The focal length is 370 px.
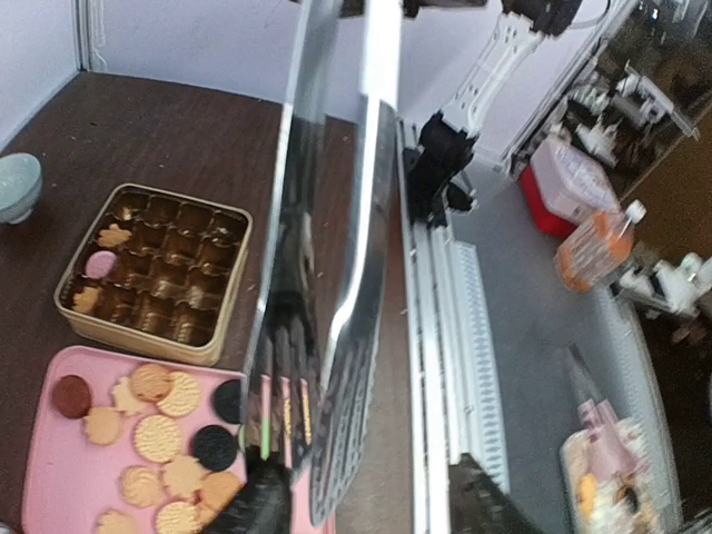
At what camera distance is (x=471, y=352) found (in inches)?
19.32

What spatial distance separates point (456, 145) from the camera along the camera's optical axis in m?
0.53

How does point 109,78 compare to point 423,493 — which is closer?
point 423,493

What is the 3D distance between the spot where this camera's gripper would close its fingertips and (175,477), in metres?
0.29

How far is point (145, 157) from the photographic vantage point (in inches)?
19.17

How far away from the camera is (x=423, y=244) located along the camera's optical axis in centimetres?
57.5

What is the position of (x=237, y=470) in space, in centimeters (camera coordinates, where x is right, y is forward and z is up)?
(-12.3, 31.5, -18.4)

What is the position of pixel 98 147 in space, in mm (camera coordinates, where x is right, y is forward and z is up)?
(-425, 467, 209)

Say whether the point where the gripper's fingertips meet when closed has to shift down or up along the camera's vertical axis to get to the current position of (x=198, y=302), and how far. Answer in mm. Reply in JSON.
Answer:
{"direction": "up", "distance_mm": 29}

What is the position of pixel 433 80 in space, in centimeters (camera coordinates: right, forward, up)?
(14.0, 69.3, 40.9)

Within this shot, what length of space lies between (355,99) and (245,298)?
48.7 cm

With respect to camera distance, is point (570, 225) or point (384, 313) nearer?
point (384, 313)

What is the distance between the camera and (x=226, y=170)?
1.727 ft

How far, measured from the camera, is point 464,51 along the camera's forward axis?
0.64 meters

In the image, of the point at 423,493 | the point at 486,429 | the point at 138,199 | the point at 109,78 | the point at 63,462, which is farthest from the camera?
the point at 109,78

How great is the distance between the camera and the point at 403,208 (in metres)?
0.61

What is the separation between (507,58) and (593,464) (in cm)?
57.7

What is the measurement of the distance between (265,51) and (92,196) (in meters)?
0.44

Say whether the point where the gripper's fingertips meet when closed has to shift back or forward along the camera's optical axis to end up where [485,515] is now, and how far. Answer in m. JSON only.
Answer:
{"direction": "back", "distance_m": 0.023}

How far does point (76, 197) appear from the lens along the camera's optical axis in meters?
0.41

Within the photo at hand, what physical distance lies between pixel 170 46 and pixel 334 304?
0.65 metres

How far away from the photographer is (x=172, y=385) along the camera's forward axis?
32.9cm

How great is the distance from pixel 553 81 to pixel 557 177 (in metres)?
0.23

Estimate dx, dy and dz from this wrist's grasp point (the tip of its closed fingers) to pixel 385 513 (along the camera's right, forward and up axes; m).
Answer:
(0.020, 0.248, -0.193)

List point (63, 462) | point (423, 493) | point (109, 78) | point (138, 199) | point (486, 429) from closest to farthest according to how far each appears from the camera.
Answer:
point (63, 462) < point (423, 493) < point (138, 199) < point (486, 429) < point (109, 78)

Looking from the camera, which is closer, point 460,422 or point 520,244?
point 460,422

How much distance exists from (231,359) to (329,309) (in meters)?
0.14
